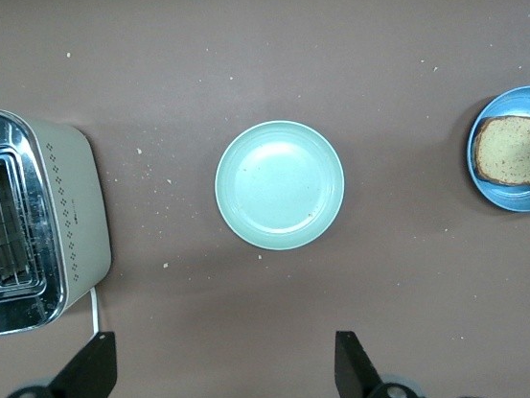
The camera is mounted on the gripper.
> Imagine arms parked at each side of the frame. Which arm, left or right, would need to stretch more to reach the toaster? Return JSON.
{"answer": "right"}
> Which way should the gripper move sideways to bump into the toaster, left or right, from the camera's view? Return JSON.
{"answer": "left"}
